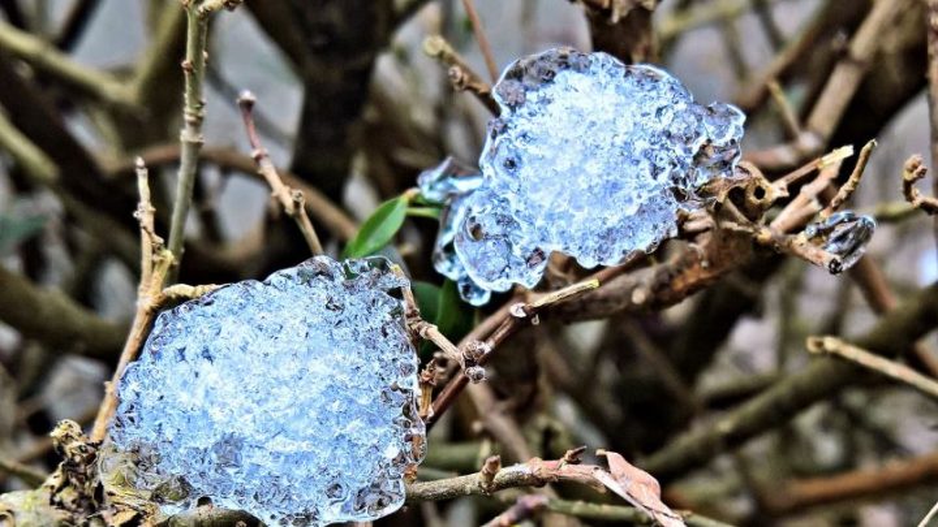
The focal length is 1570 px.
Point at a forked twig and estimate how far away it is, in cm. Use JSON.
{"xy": [274, 178], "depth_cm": 34.8}
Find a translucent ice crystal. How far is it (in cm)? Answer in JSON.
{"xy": [586, 165], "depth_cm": 30.1}
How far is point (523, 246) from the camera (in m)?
0.307
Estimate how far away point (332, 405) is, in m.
0.289
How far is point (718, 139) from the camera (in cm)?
30.8
